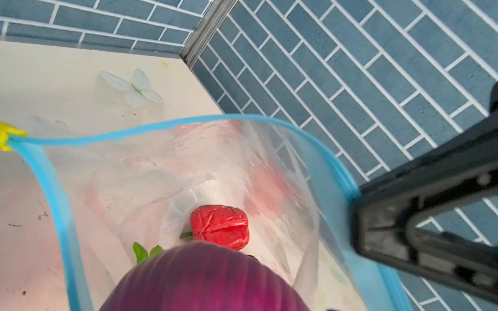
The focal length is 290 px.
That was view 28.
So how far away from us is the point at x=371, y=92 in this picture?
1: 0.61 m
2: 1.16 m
1
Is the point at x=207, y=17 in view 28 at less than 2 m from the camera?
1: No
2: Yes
2
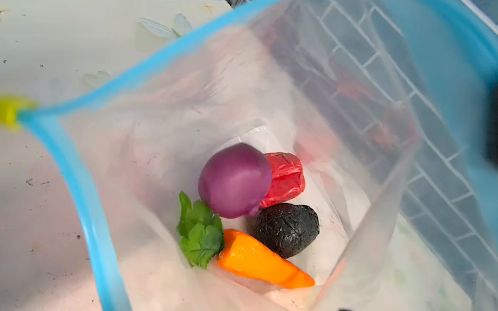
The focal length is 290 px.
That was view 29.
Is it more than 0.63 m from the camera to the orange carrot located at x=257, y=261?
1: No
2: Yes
1
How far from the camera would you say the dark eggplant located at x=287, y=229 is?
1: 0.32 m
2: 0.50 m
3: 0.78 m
1
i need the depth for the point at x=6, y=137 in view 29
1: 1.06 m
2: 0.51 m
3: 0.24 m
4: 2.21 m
3
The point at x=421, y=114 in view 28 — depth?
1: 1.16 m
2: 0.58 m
2
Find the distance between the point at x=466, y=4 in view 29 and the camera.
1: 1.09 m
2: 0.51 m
2
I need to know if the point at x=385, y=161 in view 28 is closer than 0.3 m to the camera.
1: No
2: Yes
1
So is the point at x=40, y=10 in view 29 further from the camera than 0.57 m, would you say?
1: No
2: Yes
1
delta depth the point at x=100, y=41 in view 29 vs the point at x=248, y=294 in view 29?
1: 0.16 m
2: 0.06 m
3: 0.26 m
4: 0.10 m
2
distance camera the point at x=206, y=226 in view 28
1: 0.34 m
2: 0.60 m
1
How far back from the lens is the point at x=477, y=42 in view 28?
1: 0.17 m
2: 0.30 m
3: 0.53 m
3
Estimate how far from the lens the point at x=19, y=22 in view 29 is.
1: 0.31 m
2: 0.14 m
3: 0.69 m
1
